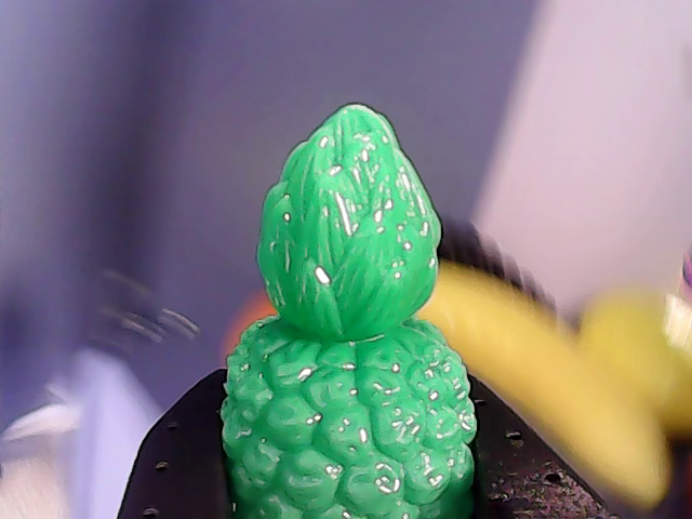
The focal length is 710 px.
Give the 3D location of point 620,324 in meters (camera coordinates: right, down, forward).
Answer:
(0.118, 0.033, 0.329)

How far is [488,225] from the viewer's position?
0.374 m

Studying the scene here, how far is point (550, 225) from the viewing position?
1.206 feet

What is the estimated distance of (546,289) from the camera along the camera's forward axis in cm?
37.9

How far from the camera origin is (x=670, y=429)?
0.280 meters

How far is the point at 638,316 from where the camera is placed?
33.1 centimetres

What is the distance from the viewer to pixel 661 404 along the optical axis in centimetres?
28.7

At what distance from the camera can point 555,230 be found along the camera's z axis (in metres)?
0.368

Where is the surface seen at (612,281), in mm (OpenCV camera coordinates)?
(128, 14, 370)

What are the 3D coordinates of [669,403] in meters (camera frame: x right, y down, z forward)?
(0.125, 0.062, 0.287)

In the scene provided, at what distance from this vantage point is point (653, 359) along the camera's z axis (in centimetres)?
30.6

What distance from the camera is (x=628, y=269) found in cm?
36.7
